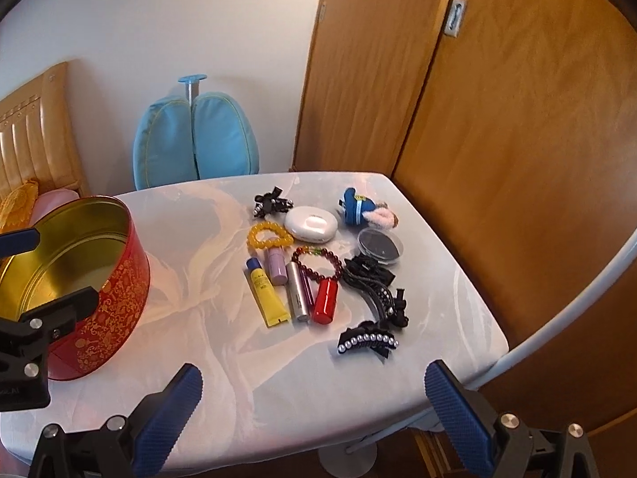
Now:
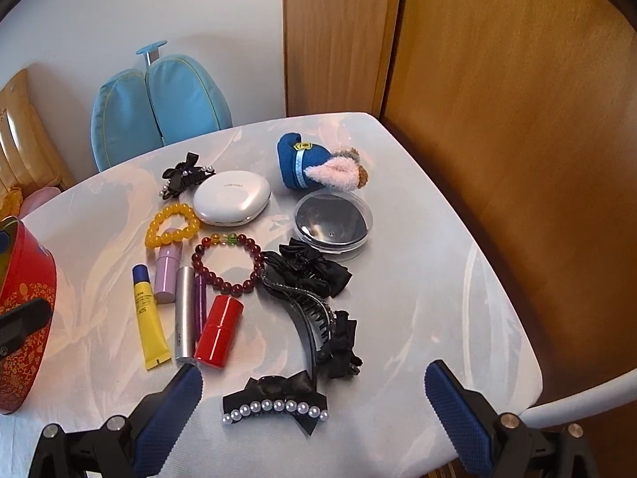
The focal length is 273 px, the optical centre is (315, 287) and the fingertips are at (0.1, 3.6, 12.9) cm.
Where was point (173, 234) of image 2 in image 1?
[275, 241]
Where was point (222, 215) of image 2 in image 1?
[309, 234]
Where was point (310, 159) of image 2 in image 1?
[365, 207]
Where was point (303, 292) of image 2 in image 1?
[374, 282]
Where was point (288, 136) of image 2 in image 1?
[350, 190]
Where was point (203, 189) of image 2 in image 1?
[294, 215]
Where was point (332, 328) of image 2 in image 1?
[394, 299]
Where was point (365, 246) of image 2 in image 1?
[396, 263]
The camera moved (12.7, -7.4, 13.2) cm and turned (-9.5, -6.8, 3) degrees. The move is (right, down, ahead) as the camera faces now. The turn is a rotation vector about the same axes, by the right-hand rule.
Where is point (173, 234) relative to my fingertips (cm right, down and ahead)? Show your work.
Same point in image 1: (275, 241)
Lens distortion: too large to triangulate
Estimated depth ≈ 23.1 cm
Right of the camera ≈ -13.5 cm
Down from the camera ≈ -5.0 cm
Offset = (right, down, depth) − fingertips = (-13.5, -5.0, 23.1) − (0.1, 3.6, 12.9) = (-13.6, -8.6, 10.2) cm
Between the fingers? no
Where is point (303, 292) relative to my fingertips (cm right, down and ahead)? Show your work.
Same point in image 1: (374, 282)
Lens distortion: small
With the camera's turn undone = (374, 282) rotated by (9.5, 6.8, -3) degrees = (409, 231)
Shift in x = 409 − 303 = 106 px
Pixels from centre = 409 − 315 = 94 px
Depth = (focal length × move right − pixels from centre × move ahead) ÷ shift = (273 × 12.7 − 94 × 13.2) ÷ 106 = (3467.1 − 1240.8) ÷ 106 = 2226.3 ÷ 106 = 21.0 cm
Right of the camera = (x − centre x) × depth ÷ focal length = (303 − 315) × 21.0 ÷ 273 = -0.9 cm
Down from the camera = (y − centre y) × depth ÷ focal length = (292 − 287) × 21.0 ÷ 273 = 0.4 cm
Offset = (right, down, depth) − fingertips = (-0.9, 0.4, 21.0) − (0.1, 3.6, 12.9) = (-1.0, -3.2, 8.1) cm
Between the fingers? no
